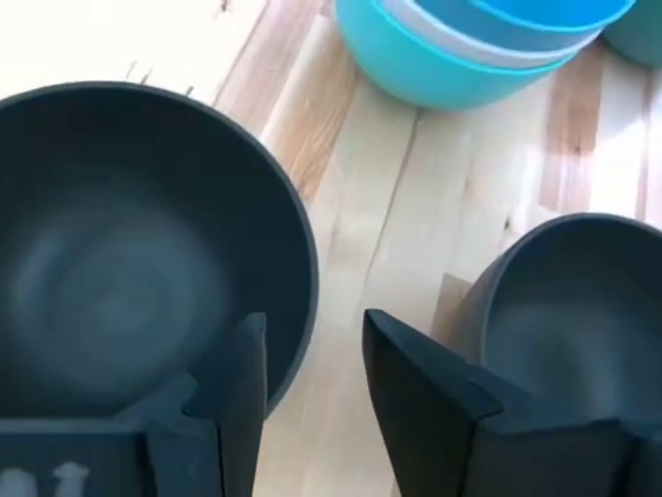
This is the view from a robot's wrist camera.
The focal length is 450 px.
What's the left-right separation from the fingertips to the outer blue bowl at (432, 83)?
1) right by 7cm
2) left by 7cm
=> 1)
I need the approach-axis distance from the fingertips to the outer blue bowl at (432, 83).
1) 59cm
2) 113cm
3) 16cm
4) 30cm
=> 3)
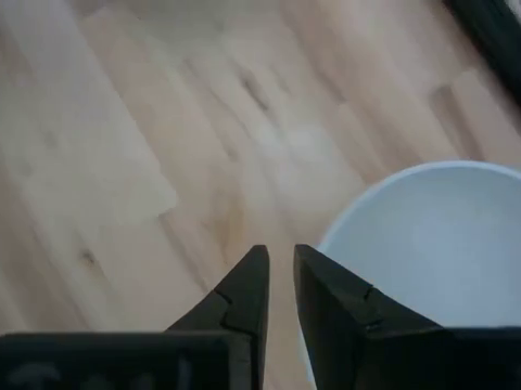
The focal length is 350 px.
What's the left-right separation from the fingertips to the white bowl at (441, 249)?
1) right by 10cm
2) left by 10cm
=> 1)
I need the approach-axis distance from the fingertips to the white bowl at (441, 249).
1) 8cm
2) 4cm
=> 1)
